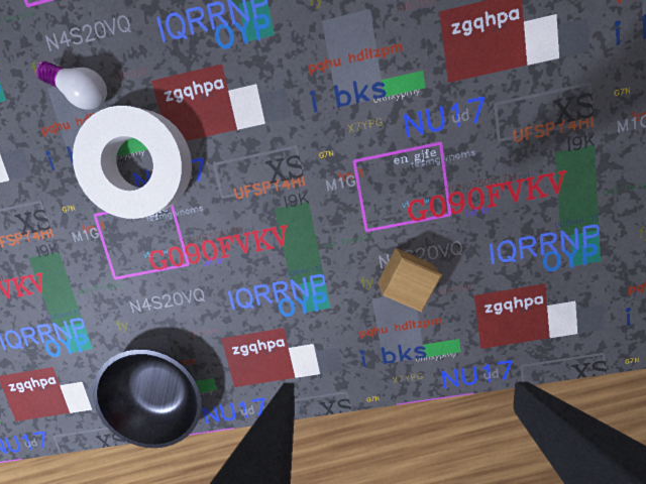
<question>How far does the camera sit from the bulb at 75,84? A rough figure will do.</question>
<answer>Around 9 in</answer>
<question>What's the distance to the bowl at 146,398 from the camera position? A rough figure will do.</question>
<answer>Around 11 in</answer>
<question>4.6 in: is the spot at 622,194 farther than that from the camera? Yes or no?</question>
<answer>Yes</answer>
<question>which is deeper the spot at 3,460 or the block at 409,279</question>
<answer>The spot at 3,460</answer>
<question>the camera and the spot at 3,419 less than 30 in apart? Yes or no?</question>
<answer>Yes</answer>
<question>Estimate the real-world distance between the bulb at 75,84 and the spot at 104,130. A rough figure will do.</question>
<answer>Around 1 in</answer>
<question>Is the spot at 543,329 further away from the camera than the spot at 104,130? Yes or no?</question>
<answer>Yes</answer>
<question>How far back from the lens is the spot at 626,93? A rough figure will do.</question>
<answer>Around 10 in</answer>
